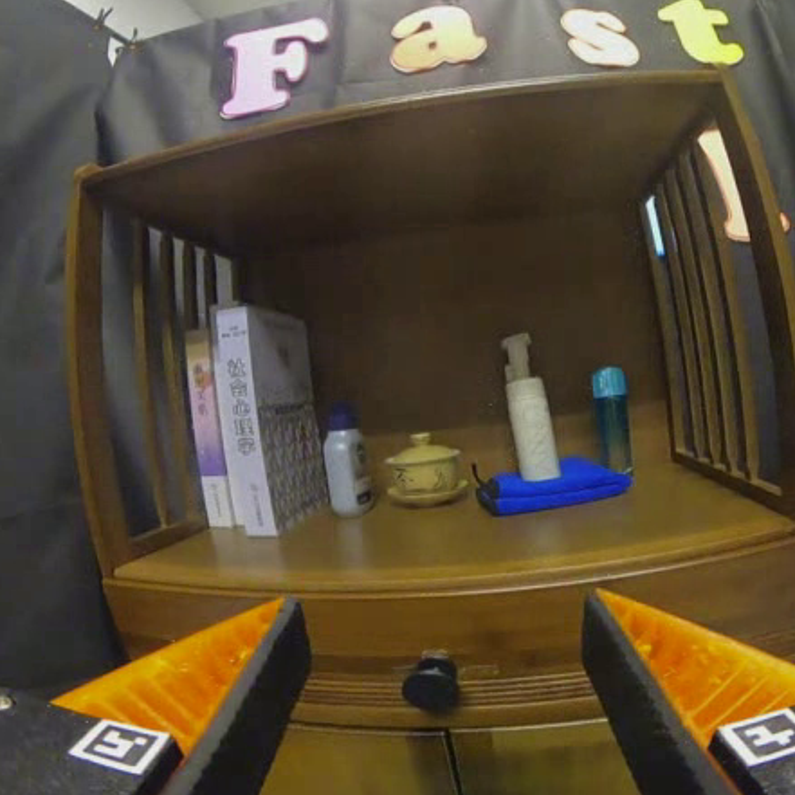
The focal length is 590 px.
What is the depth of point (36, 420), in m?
0.881
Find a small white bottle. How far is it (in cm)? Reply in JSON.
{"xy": [343, 442], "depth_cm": 59.1}
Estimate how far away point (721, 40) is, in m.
1.228
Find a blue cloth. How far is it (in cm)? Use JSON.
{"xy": [584, 484], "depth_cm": 54.1}
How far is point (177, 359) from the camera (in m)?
0.569
